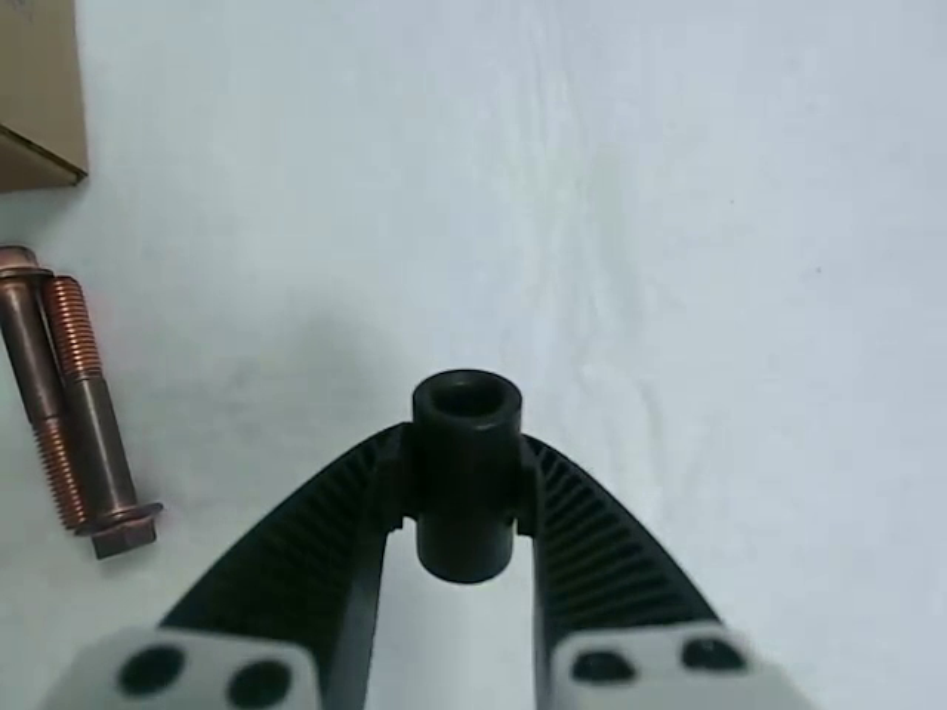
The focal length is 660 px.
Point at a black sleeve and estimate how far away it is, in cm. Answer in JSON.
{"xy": [466, 429], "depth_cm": 12.0}
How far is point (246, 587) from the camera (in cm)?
8.9
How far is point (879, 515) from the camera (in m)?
0.175
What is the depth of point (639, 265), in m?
0.180
